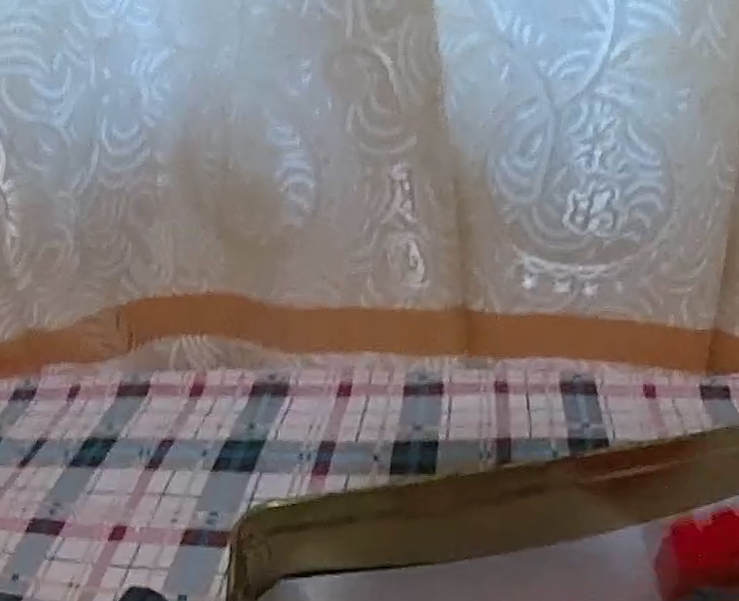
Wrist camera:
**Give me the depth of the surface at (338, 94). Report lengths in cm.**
It's about 27.8 cm away.

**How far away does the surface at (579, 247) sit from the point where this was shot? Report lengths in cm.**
30.6 cm.

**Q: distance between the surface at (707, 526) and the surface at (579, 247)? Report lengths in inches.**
Best guess: 6.6 in.

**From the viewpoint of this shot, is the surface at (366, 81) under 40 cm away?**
yes

